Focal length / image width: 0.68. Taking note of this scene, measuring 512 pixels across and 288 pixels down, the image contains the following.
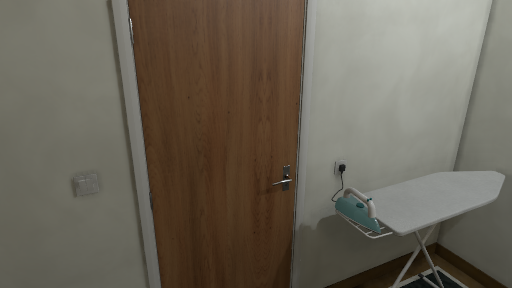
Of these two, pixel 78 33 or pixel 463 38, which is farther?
pixel 463 38

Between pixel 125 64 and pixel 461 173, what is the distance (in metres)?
2.116

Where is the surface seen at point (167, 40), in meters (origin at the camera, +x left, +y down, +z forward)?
(0.355, -0.415, 1.407)

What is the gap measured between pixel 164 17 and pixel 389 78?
130.9cm

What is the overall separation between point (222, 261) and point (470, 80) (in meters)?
2.004

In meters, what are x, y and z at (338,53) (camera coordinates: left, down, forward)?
(-0.424, -0.465, 1.805)

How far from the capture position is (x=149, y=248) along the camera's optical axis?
1.664 meters

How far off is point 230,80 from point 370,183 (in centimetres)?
121.0

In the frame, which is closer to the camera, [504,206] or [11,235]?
[11,235]

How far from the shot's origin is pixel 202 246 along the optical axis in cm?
182.1

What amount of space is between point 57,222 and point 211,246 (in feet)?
2.428

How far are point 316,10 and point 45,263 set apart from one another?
1645mm

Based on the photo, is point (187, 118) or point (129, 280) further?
point (129, 280)

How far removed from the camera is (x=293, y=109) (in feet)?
5.890

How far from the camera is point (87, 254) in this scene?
1.550 m

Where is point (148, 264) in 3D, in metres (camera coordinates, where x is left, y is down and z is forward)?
(0.518, 0.580, 1.691)

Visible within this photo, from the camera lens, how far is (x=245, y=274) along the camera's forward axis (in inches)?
79.69

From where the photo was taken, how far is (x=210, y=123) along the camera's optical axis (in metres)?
1.612

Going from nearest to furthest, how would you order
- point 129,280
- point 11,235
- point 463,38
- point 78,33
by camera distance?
point 78,33 → point 11,235 → point 129,280 → point 463,38

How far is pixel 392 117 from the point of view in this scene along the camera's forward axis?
214.5 cm

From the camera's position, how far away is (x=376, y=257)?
2.557m

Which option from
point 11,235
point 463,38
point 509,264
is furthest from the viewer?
point 509,264

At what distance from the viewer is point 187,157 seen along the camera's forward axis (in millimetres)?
1616
